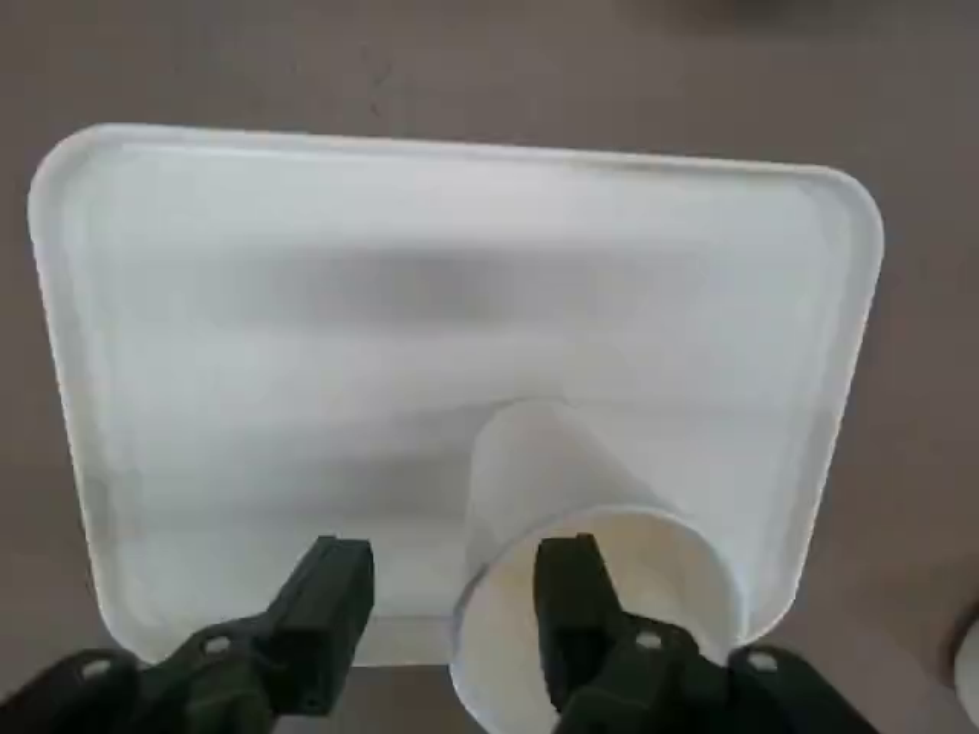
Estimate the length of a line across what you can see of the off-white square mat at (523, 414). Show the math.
Actual size ≈ 31.2 cm
Opposite edges: (61, 388), (835, 432)
Size in the image = √((835 - 61)² + (432 - 388)²) = 775 px
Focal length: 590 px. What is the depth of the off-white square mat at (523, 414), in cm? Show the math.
Depth = focal length × actual size / size in the image = 590 × 31.2 / 775 = 23.8 cm
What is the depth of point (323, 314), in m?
0.219
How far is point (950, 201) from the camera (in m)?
0.234
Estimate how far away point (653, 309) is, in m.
0.232
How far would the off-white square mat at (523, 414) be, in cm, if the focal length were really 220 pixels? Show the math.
Depth = focal length × actual size / size in the image = 220 × 31.2 / 775 = 8.9 cm
